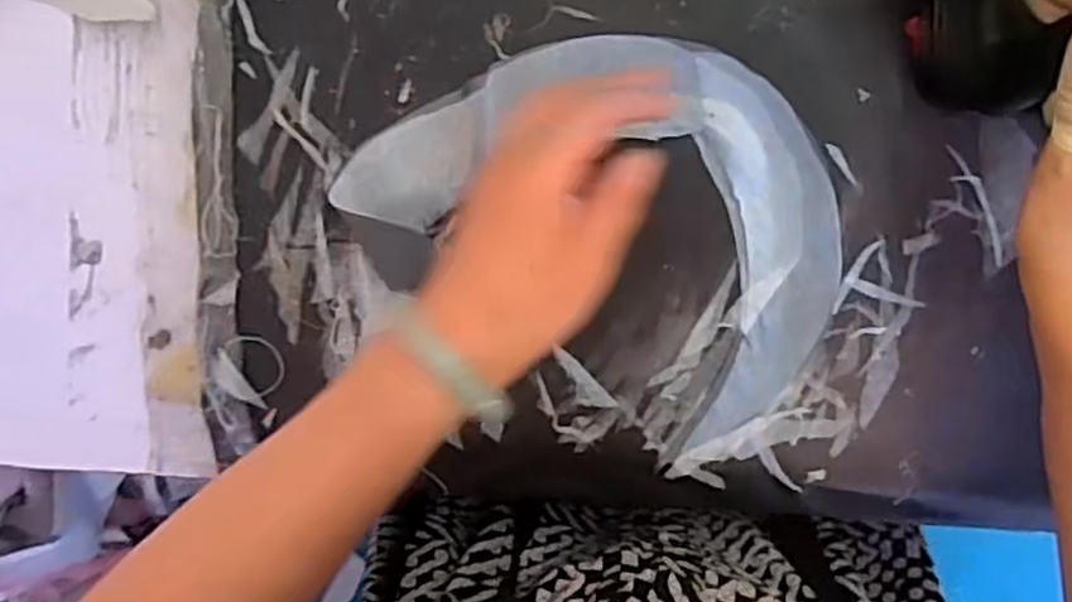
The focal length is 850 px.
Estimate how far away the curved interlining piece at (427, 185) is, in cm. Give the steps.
Endpoints: (383, 129), (798, 381)
Real span ≈ 25.6 cm
Apparent span = √((798 − 383)² + (381 − 129)²) = 486 px
Depth = focal length × real span ÷ apparent span = 850 × 25.6 ÷ 486 = 44.8 cm
